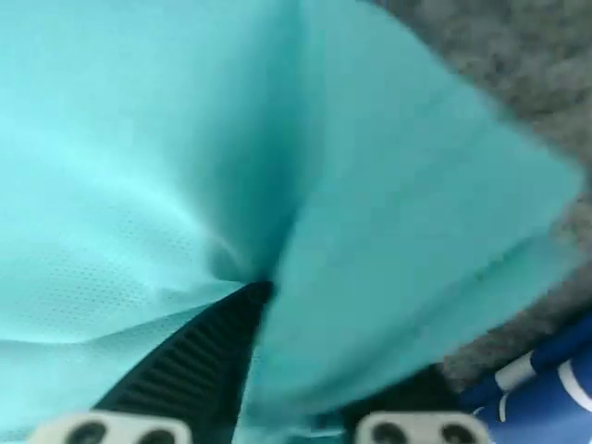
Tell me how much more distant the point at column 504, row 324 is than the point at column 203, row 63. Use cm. roughly 5.0cm
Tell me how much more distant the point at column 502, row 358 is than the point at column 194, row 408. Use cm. roughly 5.5cm
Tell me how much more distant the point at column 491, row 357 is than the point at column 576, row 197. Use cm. roughly 4.6cm
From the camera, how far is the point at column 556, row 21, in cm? roughly 6.9cm
